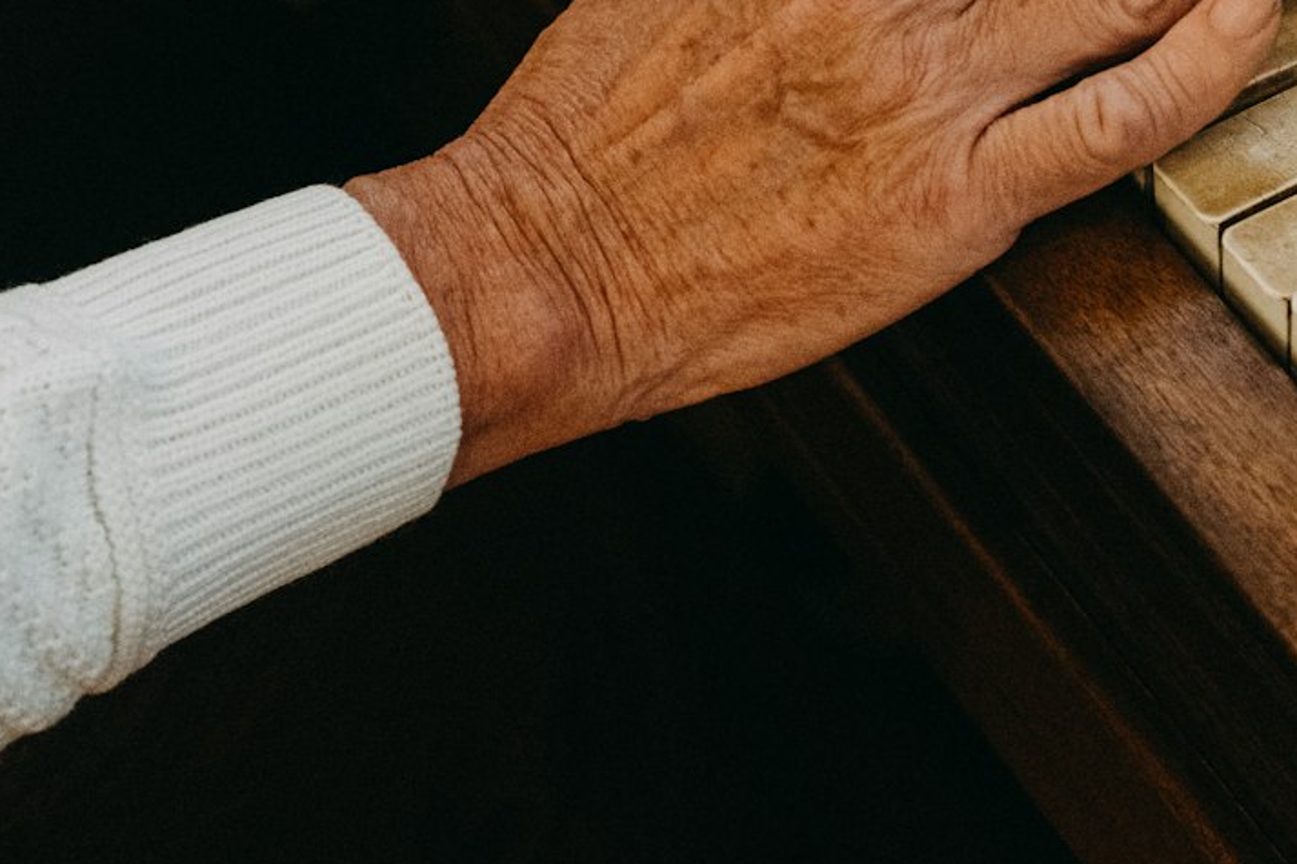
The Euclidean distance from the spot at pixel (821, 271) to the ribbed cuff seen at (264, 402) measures 4.1 in.
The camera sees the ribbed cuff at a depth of 29.9 in.
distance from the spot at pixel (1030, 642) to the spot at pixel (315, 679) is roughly 6.3 in
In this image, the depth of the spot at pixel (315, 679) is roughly 33.5 in.
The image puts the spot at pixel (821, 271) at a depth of 30.0 in.
